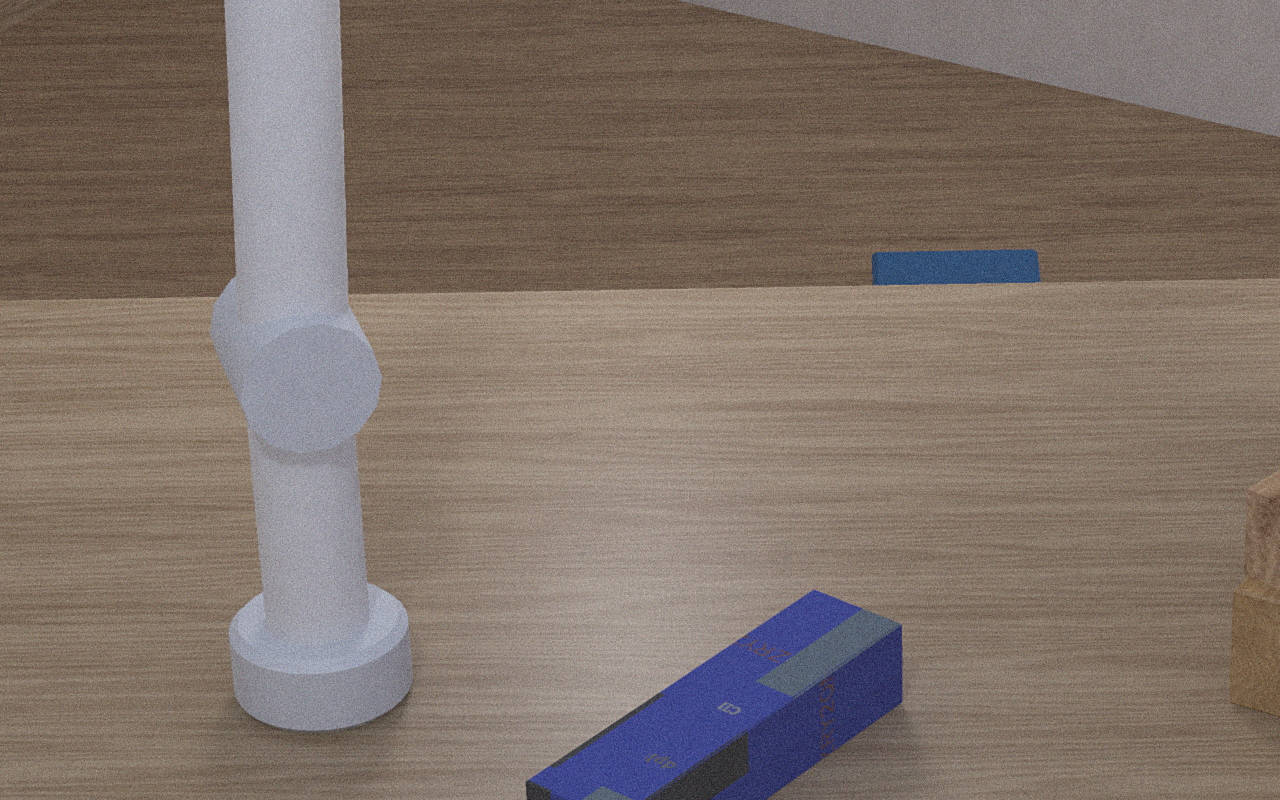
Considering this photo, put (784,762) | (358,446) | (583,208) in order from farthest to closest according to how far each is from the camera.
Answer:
(583,208)
(358,446)
(784,762)

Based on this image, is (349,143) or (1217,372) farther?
(349,143)

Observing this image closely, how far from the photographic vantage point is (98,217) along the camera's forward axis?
13.990 feet

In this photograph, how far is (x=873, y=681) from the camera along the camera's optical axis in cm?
164.7

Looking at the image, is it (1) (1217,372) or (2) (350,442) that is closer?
(2) (350,442)

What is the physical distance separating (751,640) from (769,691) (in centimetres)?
3.9

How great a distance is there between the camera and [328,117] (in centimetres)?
155.9

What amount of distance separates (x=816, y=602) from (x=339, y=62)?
0.990ft

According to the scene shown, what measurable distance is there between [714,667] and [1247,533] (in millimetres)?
220

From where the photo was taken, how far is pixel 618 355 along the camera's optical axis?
194.7cm

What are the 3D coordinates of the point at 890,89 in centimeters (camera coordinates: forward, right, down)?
(447.4, 27.4, -34.0)

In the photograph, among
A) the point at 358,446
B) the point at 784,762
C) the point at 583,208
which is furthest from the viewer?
the point at 583,208

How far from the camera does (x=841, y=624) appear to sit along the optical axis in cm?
165.1

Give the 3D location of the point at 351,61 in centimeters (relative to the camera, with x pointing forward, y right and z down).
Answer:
(459.7, -32.5, -38.1)

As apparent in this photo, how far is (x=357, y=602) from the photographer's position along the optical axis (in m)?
1.66

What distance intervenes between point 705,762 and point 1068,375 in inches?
16.28

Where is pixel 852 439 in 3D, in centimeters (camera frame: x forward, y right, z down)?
(186.6, 9.7, 1.8)

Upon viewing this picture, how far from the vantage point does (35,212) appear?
14.044 ft

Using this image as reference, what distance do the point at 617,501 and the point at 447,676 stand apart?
0.16 meters

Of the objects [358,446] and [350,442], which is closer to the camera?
[350,442]

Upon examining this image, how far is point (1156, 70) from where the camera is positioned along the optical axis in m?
4.38

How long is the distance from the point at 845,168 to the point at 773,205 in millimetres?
114

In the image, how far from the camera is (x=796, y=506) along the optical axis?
1.81 meters
